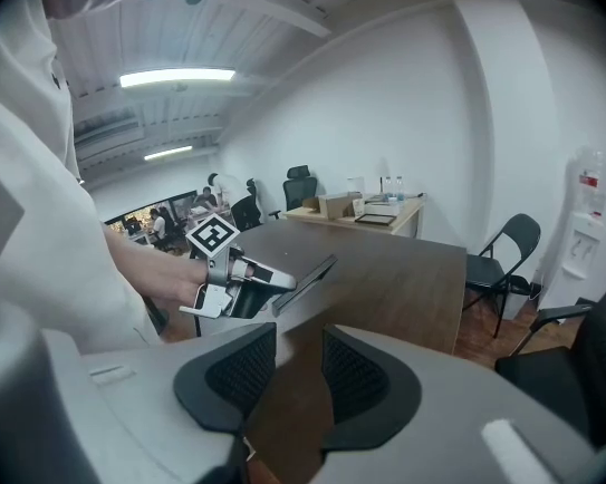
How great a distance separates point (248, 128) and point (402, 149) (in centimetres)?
256.2

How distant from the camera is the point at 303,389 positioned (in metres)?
0.197

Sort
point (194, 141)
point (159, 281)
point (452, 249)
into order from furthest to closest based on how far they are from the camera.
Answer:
point (194, 141) > point (452, 249) > point (159, 281)

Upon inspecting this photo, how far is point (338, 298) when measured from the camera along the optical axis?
373 millimetres

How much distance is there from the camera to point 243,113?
2.536 meters

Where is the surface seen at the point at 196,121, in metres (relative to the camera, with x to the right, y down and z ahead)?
(-2.227, -2.578, 2.804)

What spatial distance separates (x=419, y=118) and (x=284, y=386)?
1.755 meters

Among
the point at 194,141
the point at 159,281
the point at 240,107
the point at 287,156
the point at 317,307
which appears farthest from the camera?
the point at 194,141

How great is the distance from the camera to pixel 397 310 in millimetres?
299

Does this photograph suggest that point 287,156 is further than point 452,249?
Yes

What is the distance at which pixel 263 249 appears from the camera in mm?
731

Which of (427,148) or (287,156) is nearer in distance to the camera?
(427,148)

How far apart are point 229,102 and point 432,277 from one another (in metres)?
3.890

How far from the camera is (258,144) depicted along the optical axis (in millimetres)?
2552

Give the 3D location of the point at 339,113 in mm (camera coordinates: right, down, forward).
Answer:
(369, -1303, 1460)

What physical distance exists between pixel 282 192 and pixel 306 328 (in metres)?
2.426

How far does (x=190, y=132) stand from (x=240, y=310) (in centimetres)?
423.6

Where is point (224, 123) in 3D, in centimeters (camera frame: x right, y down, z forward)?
(-170.2, -261.7, 309.9)

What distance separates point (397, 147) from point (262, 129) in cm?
204.6

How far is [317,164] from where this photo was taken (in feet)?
6.213

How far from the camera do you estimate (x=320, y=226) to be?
899 mm

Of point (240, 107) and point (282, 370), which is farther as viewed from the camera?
point (240, 107)

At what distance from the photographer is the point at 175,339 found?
3.228 feet
